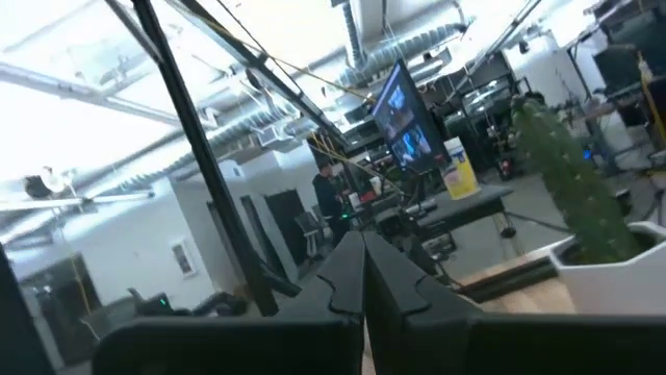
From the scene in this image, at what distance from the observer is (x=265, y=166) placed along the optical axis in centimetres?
559.4

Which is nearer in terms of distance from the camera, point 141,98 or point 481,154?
point 141,98

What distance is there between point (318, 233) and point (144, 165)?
8.920ft

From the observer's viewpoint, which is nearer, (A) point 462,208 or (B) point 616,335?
(B) point 616,335

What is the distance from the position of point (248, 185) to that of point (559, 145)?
5.419 m

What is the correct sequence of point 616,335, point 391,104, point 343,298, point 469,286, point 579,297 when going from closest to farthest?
point 616,335
point 343,298
point 579,297
point 469,286
point 391,104

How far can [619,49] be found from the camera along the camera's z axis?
420.5cm

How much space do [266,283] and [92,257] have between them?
15.930ft

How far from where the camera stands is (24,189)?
3.906 meters

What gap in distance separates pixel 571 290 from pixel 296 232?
525.6 centimetres

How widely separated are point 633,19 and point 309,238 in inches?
211.14

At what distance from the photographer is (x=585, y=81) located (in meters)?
4.750

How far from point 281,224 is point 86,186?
2.762 metres

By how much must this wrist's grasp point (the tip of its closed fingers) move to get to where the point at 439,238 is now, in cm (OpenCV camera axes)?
(18.9, 6.9, 50.9)

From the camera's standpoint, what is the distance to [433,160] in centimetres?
120.8

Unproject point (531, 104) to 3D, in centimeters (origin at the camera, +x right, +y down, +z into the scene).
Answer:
(28.0, -11.9, 46.8)

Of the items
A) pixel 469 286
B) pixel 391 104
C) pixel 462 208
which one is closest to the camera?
pixel 469 286

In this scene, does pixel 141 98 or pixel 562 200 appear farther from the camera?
pixel 141 98

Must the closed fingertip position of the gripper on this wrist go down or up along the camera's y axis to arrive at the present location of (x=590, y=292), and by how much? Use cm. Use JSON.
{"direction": "down", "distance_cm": 11.3}

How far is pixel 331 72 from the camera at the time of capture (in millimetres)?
4729

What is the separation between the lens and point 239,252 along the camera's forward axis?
2.645ft

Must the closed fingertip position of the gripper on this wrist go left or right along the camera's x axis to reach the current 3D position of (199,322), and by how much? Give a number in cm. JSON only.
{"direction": "left", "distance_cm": 2.4}

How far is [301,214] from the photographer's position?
5569 mm

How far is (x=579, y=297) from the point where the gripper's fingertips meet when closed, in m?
0.490

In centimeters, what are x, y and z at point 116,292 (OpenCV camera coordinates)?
(-290.6, 138.4, 453.9)

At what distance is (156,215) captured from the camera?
495.3 cm

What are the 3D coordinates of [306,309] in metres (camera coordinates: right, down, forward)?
(-0.004, 0.021, 0.060)
